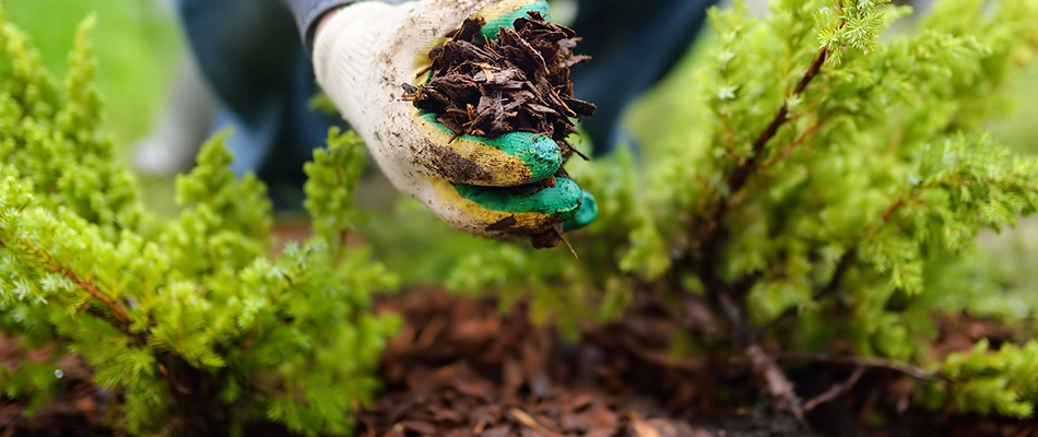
Q: What's the physical length of the bare branch at (863, 363)? (in meters) Use a full sentence.
A: Along its longest axis, the bare branch at (863, 363) measures 0.091 metres.
Q: Measure the width of the branch at (751, 164) from the image. (in meters) Use a full sentence.
A: In reality, the branch at (751, 164) is 0.007 metres wide.
